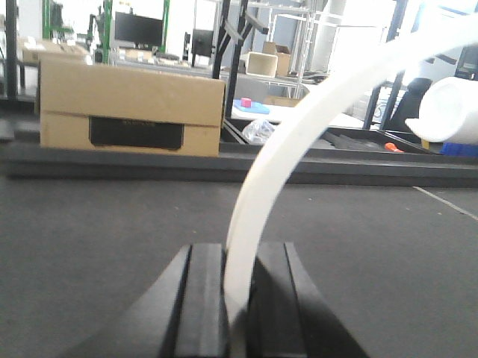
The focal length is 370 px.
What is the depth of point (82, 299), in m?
0.552
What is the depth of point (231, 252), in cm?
9.6
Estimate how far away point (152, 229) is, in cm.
76.8
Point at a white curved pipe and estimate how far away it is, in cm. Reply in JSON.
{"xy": [294, 136], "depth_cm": 9.1}
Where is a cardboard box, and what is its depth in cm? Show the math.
Pixel: (98, 107)
Edge pixels: (40, 102), (222, 117)
Apparent size = sqrt((222 - 40)^2 + (117 - 102)^2) = 183 px
Actual size: about 44.9 cm
Distance = focal length * actual size / apparent size = 370 * 44.9 / 183 = 90.8 cm
